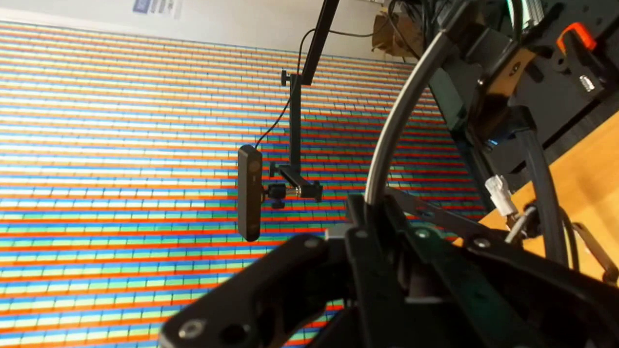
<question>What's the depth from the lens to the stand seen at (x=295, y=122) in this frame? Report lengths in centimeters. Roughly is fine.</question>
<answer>Roughly 91 cm from the viewpoint.</answer>
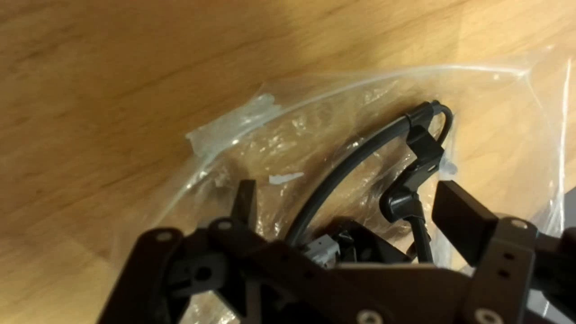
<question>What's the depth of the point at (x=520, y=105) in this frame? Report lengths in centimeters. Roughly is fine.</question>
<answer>Roughly 25 cm from the viewpoint.</answer>
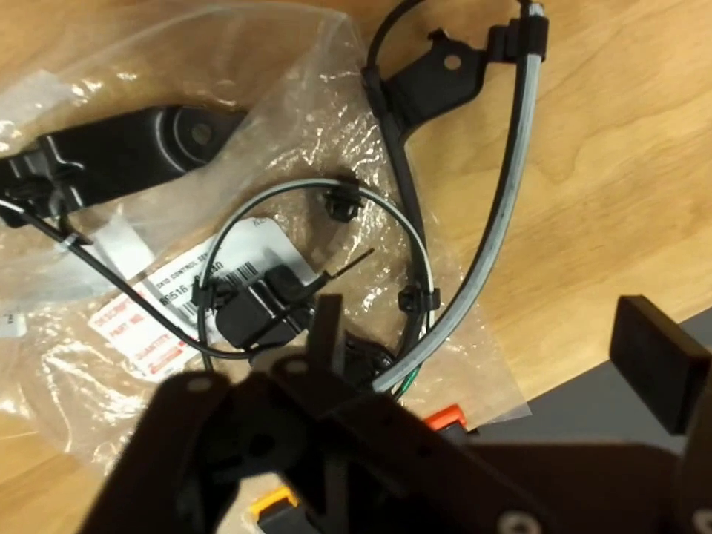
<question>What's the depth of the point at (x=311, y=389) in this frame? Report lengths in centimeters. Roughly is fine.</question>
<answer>Roughly 11 cm from the viewpoint.</answer>
